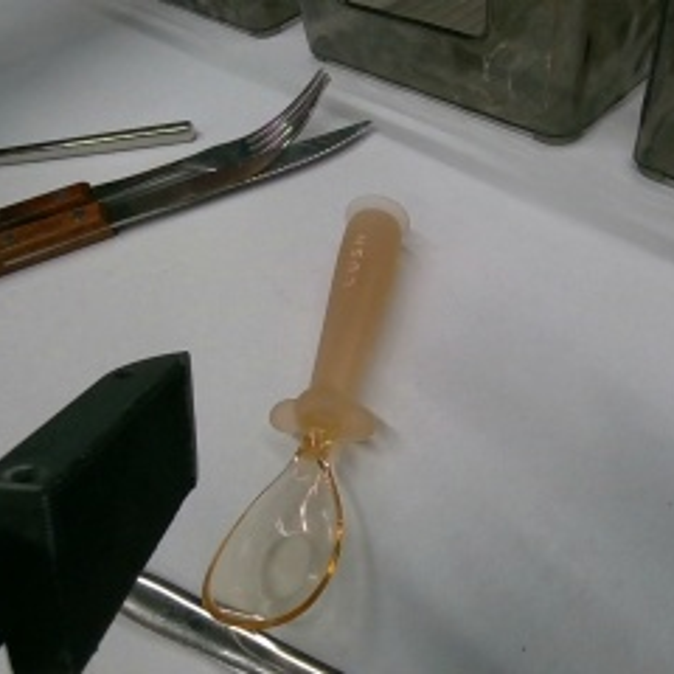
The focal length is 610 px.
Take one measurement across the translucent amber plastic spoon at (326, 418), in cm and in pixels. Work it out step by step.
Actual size ≈ 2.5 cm
Edge pixels: (282, 402), (369, 435)
Size in the image = √((369 − 282)² + (435 − 402)²) = 93 px
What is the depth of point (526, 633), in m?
0.122
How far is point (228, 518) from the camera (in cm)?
14.8
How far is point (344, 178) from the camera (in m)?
0.230
